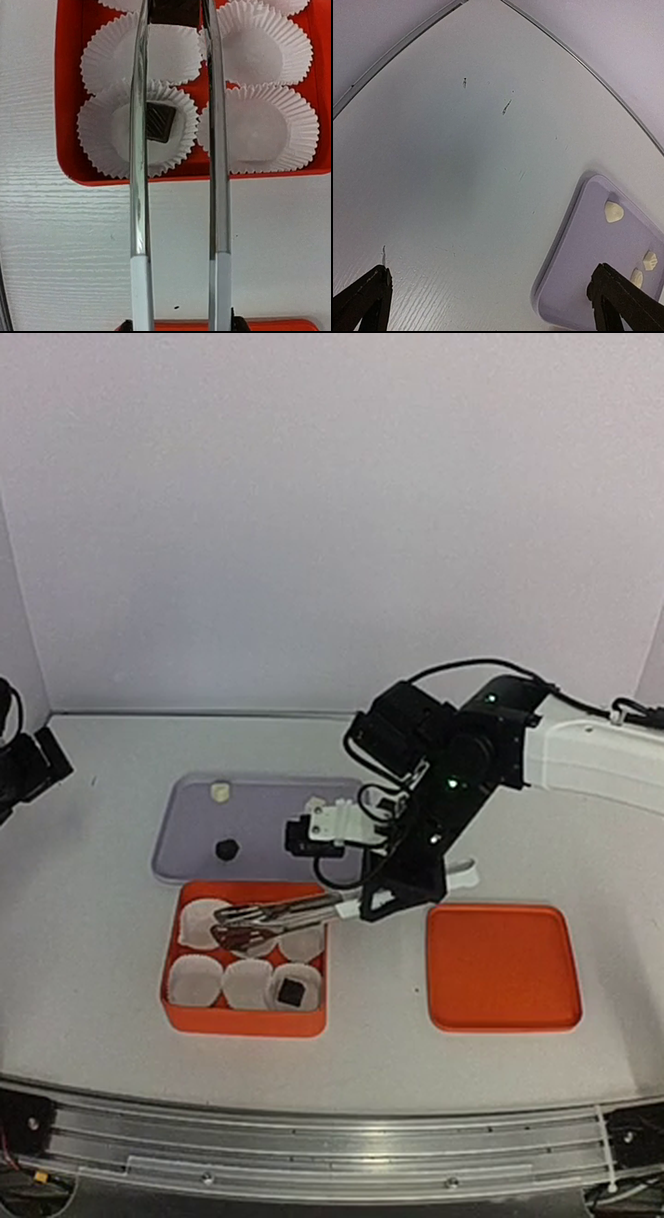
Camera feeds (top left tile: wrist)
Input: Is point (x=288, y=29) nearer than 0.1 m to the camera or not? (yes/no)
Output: no
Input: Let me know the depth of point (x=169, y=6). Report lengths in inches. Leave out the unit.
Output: 5.8
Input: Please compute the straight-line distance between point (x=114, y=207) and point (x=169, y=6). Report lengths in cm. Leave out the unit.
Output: 15.3
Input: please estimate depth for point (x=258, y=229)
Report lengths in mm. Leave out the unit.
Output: 236
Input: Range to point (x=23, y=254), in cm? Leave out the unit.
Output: 25.1
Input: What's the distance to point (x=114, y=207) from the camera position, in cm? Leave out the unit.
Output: 24.3
